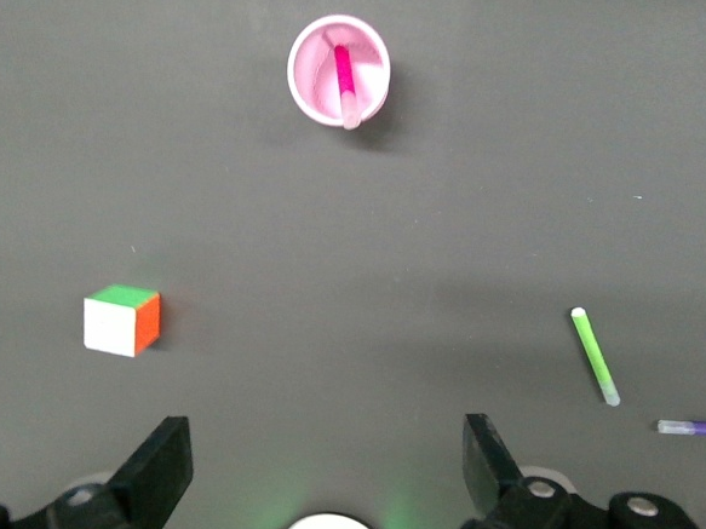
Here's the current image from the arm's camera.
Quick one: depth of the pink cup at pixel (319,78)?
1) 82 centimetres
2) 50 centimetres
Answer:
2) 50 centimetres
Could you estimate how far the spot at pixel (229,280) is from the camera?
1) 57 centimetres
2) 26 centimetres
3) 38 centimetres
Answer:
1) 57 centimetres
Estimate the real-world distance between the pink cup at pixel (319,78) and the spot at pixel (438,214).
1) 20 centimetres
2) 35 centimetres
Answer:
1) 20 centimetres
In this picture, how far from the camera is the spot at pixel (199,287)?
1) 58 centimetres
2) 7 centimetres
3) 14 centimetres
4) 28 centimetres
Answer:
1) 58 centimetres
